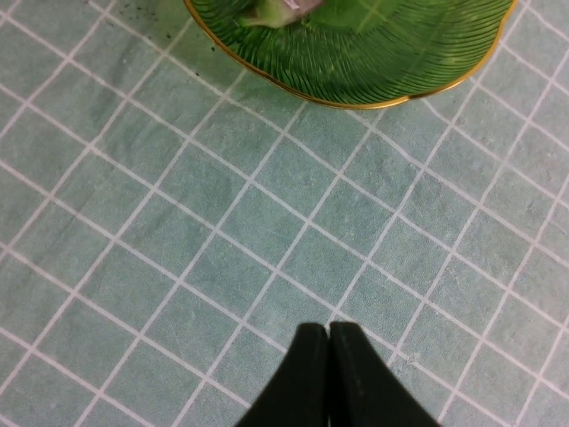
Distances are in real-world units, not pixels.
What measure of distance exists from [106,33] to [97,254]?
150mm

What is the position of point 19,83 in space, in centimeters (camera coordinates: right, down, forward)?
(-17.3, -8.4, 36.3)

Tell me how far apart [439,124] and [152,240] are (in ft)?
0.712

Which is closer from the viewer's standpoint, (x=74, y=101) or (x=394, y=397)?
(x=394, y=397)

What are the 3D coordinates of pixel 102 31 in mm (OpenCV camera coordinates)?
(-123, -123, 375)

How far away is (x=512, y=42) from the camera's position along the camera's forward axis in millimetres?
408

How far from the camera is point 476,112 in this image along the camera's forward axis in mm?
393

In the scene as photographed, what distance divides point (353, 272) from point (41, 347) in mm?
200

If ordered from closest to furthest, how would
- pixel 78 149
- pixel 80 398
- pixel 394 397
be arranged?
pixel 394 397
pixel 80 398
pixel 78 149

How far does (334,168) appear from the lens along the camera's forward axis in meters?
0.372

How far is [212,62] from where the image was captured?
14.87 inches

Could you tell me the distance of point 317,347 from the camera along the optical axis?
100mm

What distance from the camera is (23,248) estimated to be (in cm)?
34.4

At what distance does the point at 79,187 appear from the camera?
354mm

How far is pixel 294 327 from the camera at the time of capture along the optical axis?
35.0 cm

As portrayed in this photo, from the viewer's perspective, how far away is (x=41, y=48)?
36.9 cm

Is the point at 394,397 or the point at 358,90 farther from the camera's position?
the point at 358,90

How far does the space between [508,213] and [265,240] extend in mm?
176

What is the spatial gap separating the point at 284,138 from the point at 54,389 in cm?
21.3

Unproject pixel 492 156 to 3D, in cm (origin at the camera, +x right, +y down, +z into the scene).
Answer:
(15.2, -4.1, 38.8)

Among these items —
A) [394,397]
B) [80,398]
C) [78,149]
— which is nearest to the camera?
[394,397]

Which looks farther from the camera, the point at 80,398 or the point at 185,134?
the point at 185,134

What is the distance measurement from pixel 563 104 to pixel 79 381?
1.279ft
